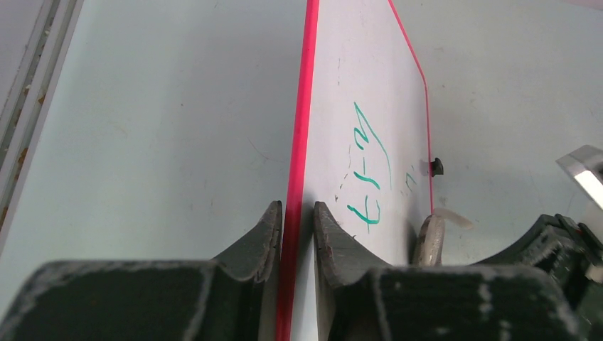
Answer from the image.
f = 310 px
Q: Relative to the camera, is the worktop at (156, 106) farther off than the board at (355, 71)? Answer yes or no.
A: Yes
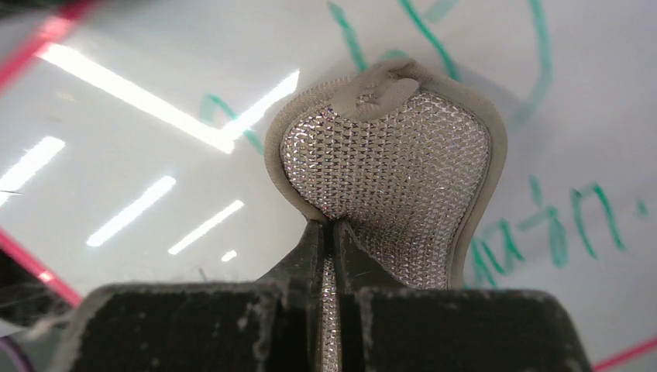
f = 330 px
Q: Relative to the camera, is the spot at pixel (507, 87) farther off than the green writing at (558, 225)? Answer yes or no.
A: No
